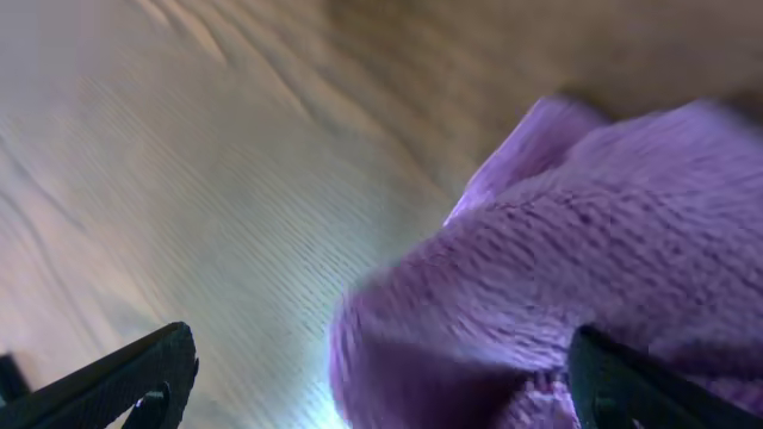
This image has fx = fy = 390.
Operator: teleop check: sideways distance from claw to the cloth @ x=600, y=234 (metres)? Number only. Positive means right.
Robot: 0.055
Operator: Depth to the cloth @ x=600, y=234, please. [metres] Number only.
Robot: 0.096
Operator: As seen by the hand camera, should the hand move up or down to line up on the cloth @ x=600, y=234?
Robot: up
